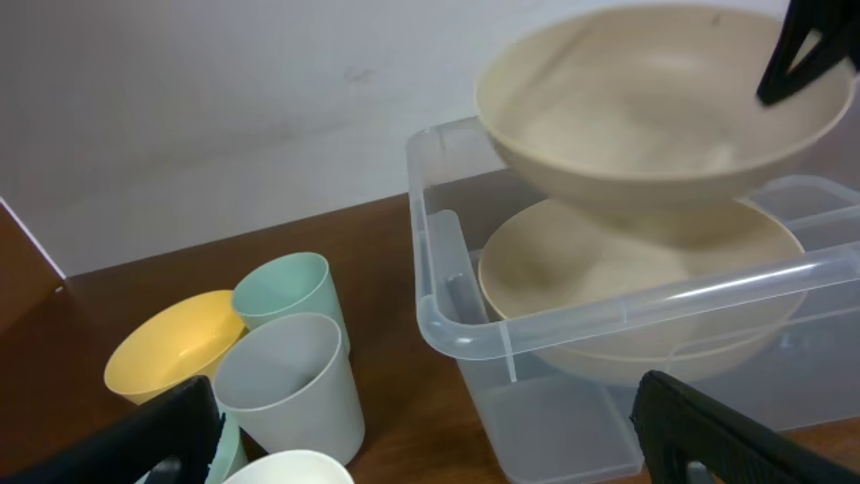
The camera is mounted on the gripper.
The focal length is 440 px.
- What are the components, in meters, of the vector that starts at the fingertips and ends at the green cup? Use camera axes x right, y down, z forward.
= (-0.118, 0.004, 0.267)
